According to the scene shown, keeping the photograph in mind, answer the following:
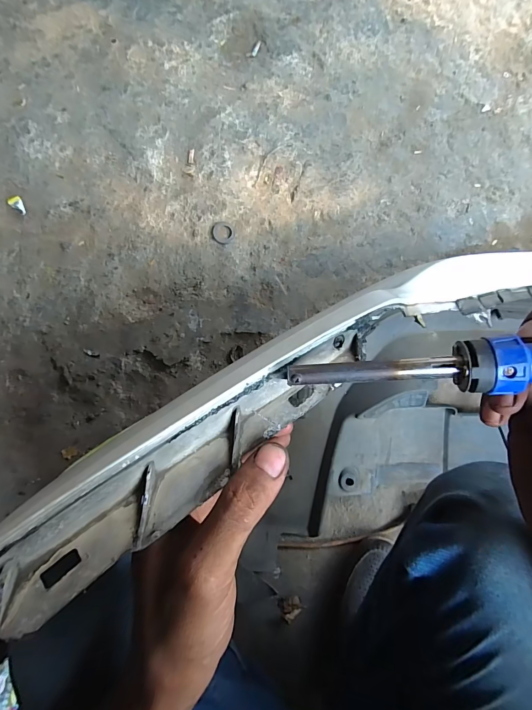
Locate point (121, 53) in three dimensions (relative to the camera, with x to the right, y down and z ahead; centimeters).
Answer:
(-30.9, -64.3, 74.2)

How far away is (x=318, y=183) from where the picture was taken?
0.689 metres

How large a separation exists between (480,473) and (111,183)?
785mm

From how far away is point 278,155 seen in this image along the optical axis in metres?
0.712

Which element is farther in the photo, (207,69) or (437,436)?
(207,69)

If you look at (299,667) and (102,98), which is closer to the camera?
(299,667)

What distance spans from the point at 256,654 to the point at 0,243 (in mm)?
873

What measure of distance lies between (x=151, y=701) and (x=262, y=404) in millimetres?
145

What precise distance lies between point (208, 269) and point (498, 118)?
67.9 centimetres

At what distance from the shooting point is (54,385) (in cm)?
63.2

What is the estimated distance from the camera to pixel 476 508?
0.259 metres

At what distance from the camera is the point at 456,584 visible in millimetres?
256

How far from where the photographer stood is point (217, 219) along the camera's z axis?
0.684 meters

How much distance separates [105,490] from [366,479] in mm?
526

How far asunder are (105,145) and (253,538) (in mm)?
814

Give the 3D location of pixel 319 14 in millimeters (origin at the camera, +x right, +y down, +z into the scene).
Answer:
(117, -741, 756)

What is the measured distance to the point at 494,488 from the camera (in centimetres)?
26.3

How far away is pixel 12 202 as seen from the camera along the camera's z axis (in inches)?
27.71

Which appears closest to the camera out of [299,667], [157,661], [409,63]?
[157,661]

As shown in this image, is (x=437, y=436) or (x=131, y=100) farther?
(x=131, y=100)

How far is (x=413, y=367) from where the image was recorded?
0.565ft

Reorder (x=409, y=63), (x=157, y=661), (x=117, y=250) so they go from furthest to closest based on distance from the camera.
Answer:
(x=409, y=63), (x=117, y=250), (x=157, y=661)

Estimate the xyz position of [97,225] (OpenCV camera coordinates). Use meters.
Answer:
(-0.336, -0.258, 0.693)
